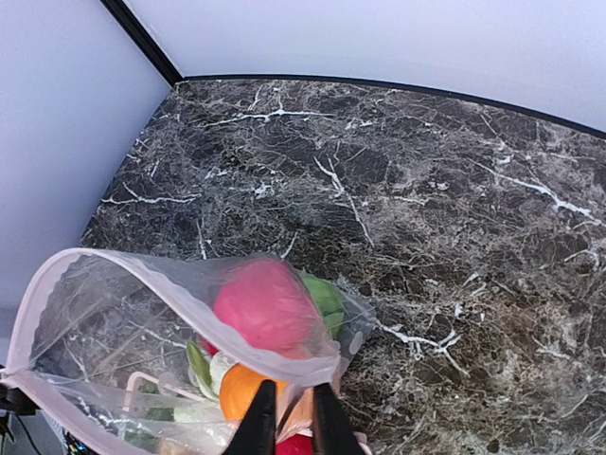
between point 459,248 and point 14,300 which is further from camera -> point 14,300
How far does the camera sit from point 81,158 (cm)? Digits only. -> 60.4
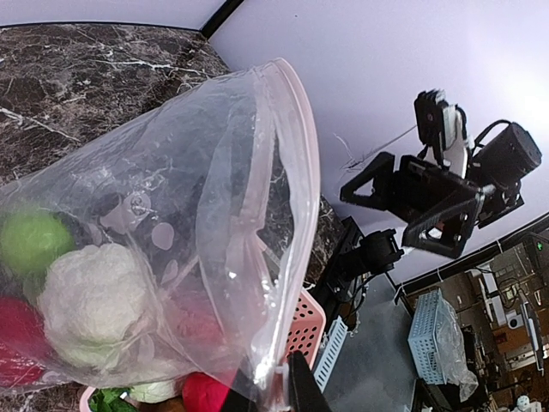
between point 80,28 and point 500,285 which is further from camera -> point 500,285
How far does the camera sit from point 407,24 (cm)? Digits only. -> 57.3
